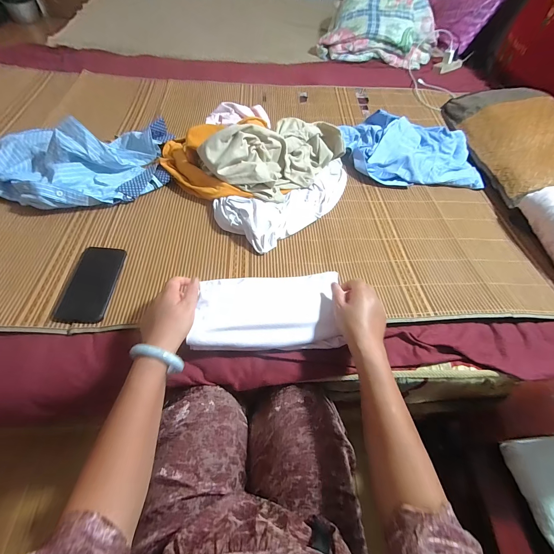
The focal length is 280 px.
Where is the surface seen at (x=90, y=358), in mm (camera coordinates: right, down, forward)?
(-309, 136, 469)

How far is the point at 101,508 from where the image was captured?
1.026 ft

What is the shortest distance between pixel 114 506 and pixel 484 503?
1.972 feet

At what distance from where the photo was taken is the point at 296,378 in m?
0.49

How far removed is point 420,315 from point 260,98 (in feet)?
3.09

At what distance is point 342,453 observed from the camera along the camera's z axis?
1.519 ft

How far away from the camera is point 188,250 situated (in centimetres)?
61.8

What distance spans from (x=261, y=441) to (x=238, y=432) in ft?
0.14

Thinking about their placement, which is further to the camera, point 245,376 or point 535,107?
point 535,107

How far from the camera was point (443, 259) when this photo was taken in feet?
2.12

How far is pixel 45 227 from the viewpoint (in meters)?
0.61

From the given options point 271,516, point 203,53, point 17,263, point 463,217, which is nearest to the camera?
point 271,516

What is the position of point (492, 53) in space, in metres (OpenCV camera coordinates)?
(1.018, -1.059, 1.342)

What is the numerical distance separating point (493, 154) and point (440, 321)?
0.61 metres

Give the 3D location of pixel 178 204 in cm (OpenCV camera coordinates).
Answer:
(-24.1, -17.9, 69.6)

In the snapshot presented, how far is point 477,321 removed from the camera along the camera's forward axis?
0.54m

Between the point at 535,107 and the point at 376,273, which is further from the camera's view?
the point at 535,107

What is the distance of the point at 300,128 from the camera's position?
779 mm

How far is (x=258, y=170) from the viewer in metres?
0.66

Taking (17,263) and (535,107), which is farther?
(535,107)

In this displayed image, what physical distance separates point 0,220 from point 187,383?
562 mm

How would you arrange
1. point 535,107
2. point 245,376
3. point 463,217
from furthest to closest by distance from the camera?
point 535,107 → point 463,217 → point 245,376

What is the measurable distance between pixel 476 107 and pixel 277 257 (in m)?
0.91
